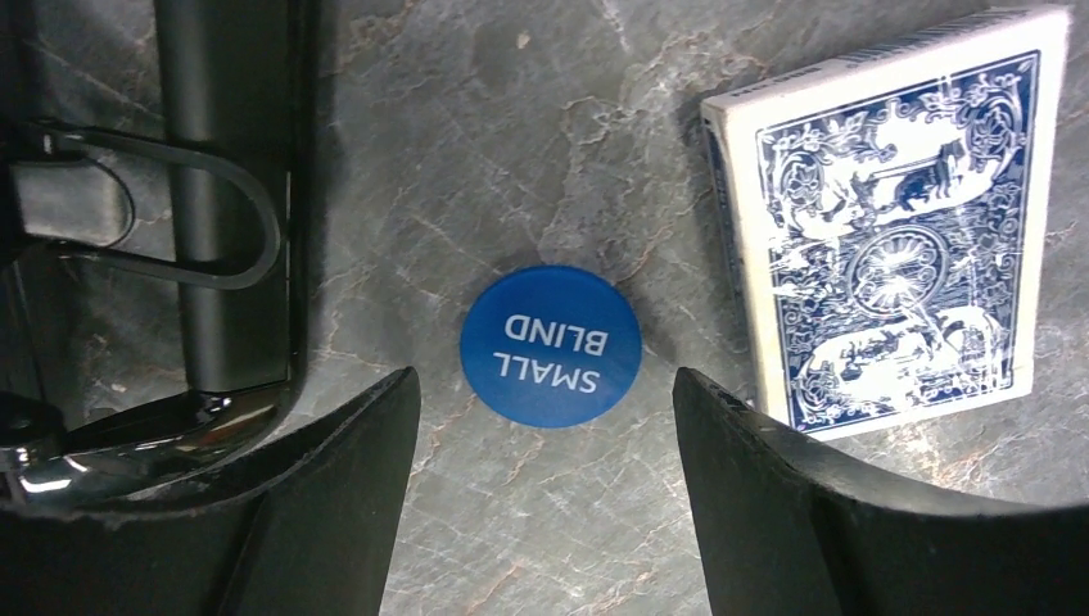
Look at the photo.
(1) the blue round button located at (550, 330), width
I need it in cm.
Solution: Around 4.8 cm
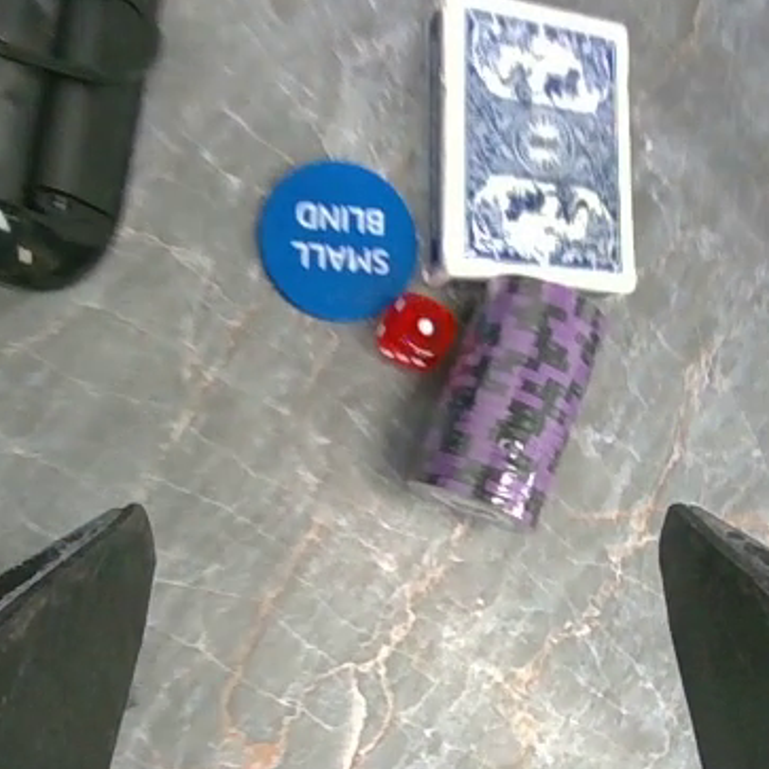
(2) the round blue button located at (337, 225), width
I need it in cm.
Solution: Around 4.8 cm
